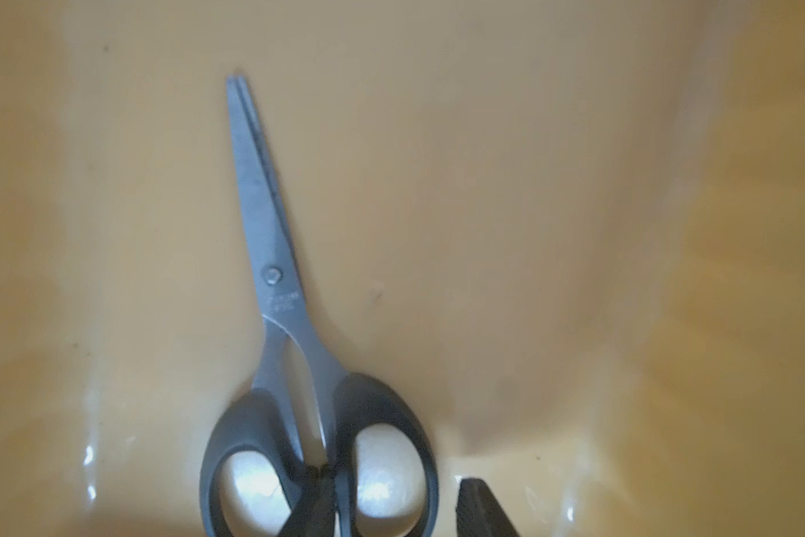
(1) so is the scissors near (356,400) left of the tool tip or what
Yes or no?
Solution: Yes
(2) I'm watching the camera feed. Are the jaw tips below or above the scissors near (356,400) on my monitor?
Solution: Below
